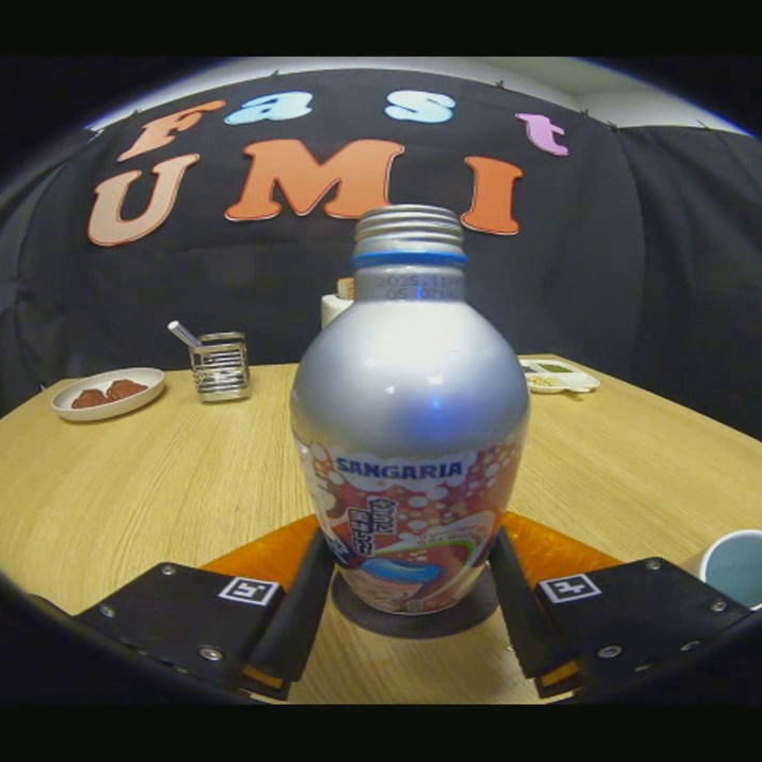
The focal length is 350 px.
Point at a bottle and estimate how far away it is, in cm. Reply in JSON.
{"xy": [407, 403], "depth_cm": 7.4}
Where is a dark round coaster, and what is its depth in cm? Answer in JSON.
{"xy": [421, 626], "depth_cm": 12.6}
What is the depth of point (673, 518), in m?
0.184
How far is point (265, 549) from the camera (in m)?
0.102
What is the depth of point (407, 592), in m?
0.102
